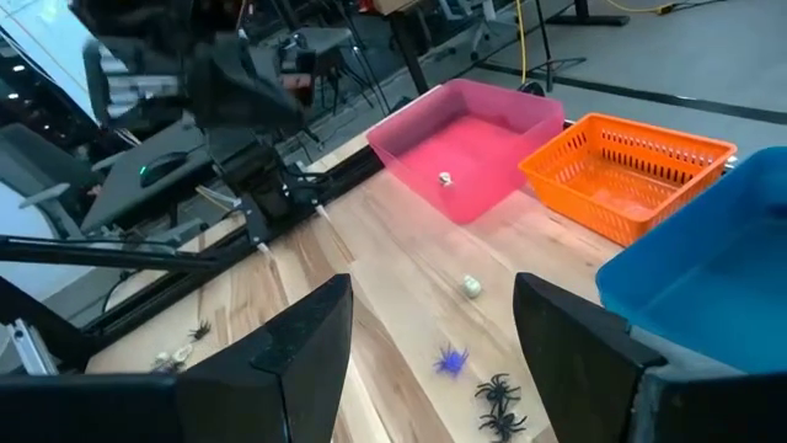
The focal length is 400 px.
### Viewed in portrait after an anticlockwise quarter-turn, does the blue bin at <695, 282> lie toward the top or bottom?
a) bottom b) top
b) top

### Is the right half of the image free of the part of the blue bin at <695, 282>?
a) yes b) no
b) no

